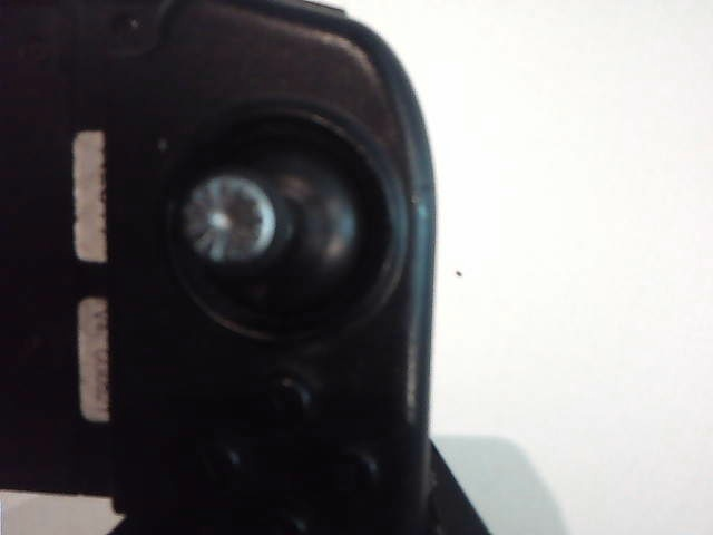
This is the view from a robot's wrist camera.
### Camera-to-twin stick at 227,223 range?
6.8 cm

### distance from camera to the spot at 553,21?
9.1 cm

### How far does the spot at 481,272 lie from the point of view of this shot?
10.3 cm

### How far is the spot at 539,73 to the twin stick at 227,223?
6.4 cm

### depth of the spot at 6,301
8.5 cm

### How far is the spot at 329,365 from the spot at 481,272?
4.4 cm

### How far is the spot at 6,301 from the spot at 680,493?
13.8 cm

